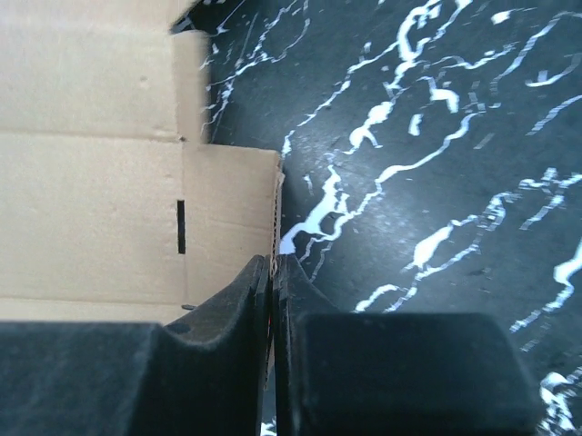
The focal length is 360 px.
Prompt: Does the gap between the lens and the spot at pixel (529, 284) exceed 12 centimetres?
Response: Yes.

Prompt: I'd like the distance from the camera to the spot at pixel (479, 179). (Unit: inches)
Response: Maybe 7.3 inches.

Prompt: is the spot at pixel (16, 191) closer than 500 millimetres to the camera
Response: Yes.

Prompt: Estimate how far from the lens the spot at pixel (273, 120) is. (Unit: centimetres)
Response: 19.2 centimetres from the camera.

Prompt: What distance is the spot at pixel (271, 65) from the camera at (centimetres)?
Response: It's 19.0 centimetres away.

